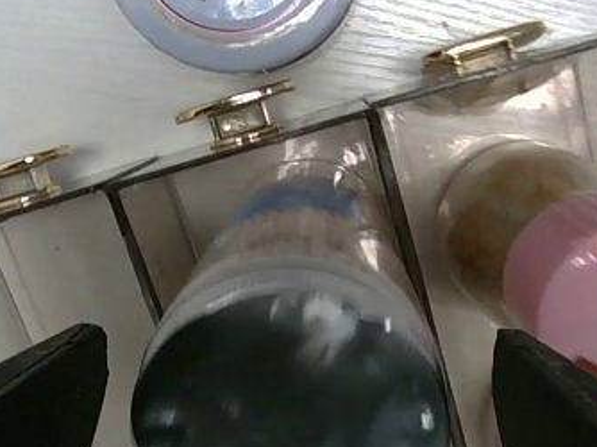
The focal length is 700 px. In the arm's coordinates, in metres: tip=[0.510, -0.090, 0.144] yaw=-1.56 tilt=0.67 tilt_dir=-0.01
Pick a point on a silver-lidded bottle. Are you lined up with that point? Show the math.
Silver-lidded bottle: at (290, 428)
Going straight down, the gripper lands at: (296, 343)
Gap right in the image ≈ -0.001 m
Gap up in the image ≈ -0.006 m
Image right, in the arm's axes = (cos(yaw), sin(yaw)) = (cos(-1.56), sin(-1.56)) = (0.011, -1.000)
Image up, in the arm's axes = (-sin(yaw), cos(yaw)) = (1.000, 0.011)
Move = gap right × image right + gap up × image up = -0.001 × (0.011, -1.000) + (-0.006) × (1.000, 0.011) = (-0.006, 0.001) m
New position = tip + move = (0.510, -0.090) + (-0.006, 0.001) = (0.504, -0.089) m
Length of the move = √((-0.006)² + 0.001²) = 0.006 m
Lined up (within 0.02 m)? 0.006 < 0.02, so yes
